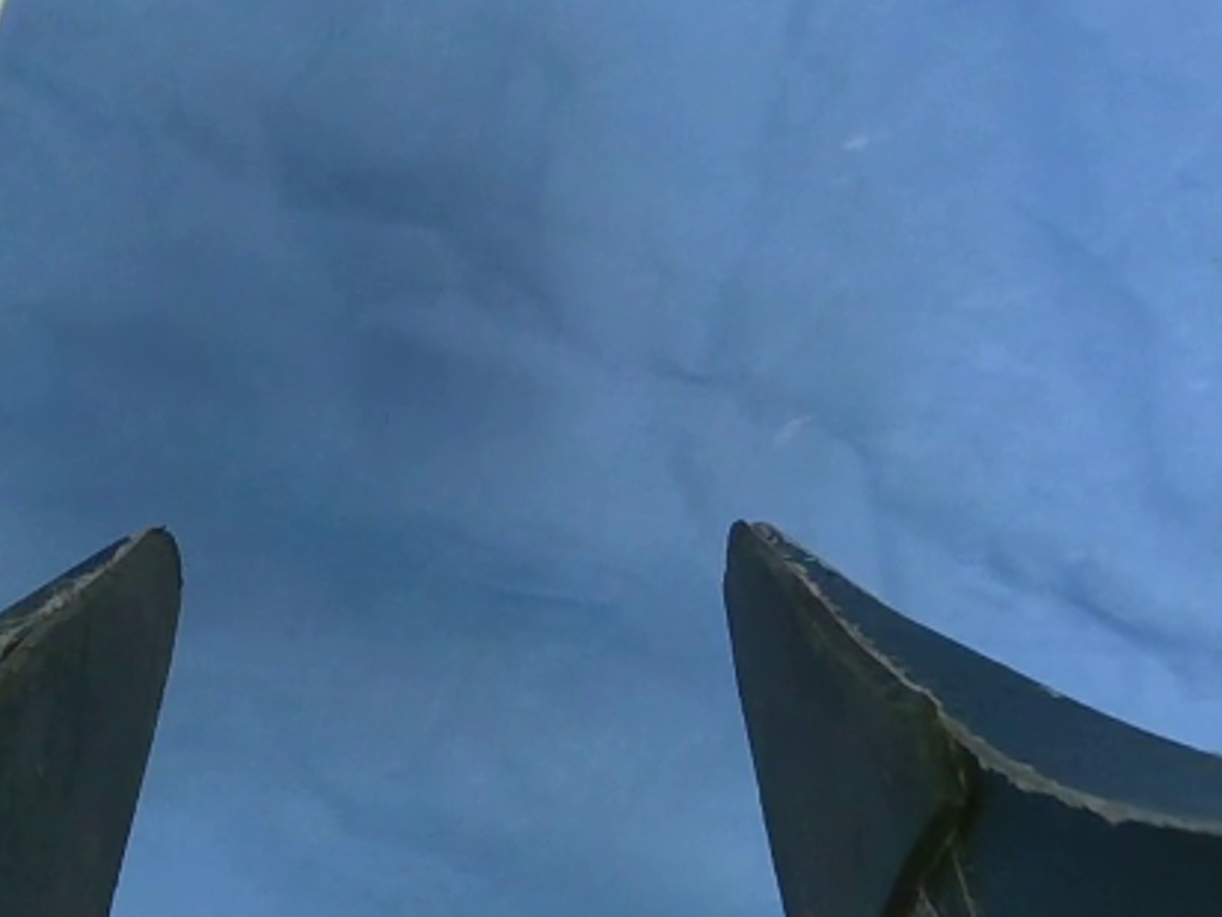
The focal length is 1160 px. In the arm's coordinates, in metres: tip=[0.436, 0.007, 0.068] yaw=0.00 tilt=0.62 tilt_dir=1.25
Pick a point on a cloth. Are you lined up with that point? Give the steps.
Cloth: pixel (600, 96)
Spot straight below the gripper: (404, 428)
Gap right in the image ≈ 0.032 m
Gap up in the image ≈ 0.053 m
Image right, in the arm's axes = (cos(yaw), sin(yaw)) = (cos(0.00), sin(0.00)) = (1.000, 0.000)
Image up, in the arm's axes = (-sin(yaw), cos(yaw)) = (0.000, 1.000)
Move = gap right × image right + gap up × image up = 0.032 × (1.000, 0.000) + 0.053 × (0.000, 1.000) = (0.032, 0.053) m
New position = tip + move = (0.436, 0.007) + (0.032, 0.053) = (0.468, 0.060) m
Distance to move = √(0.032² + 0.053²) = 0.062 m
Lined up (within 0.02 m)? 0.062 ≥ 0.02, so no
